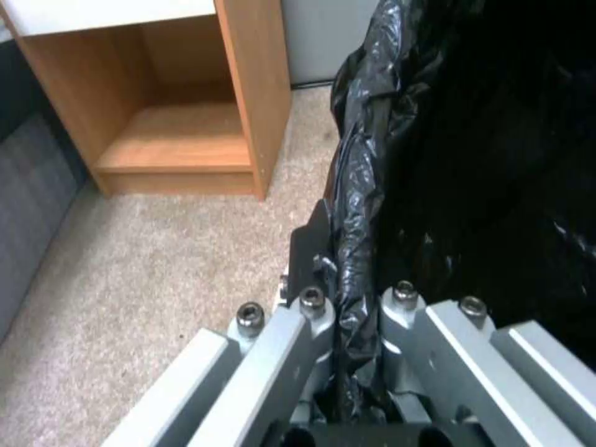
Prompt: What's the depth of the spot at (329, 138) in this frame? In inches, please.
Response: ~28.2 in

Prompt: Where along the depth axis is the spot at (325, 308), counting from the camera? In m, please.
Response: ~0.098 m

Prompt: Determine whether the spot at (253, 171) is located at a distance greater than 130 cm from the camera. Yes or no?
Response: no

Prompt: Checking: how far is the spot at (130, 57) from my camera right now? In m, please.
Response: ~0.745 m

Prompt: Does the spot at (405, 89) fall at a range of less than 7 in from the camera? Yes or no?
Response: yes

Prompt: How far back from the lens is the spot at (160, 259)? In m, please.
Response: ~0.568 m

